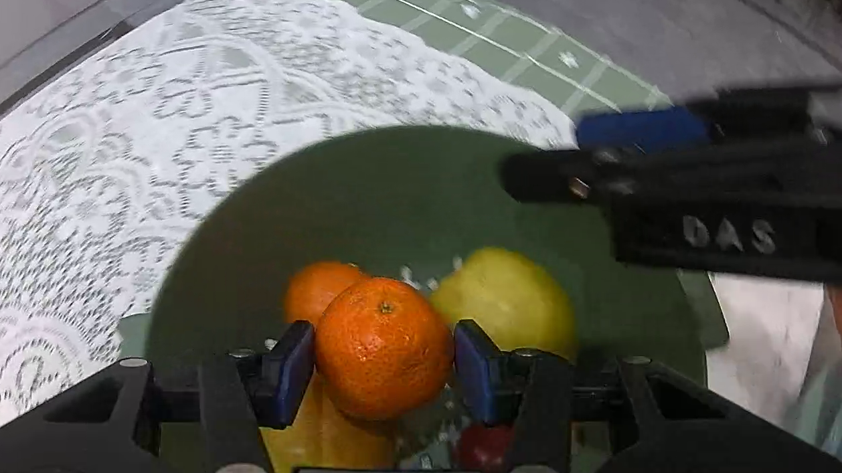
green bowl position in the image: 320,195
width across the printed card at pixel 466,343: No printed card visible
tangerine pixel: 384,347
yellow-green pear position in the image: 511,296
larger yellow-orange fruit (x, y): 334,433
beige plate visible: False
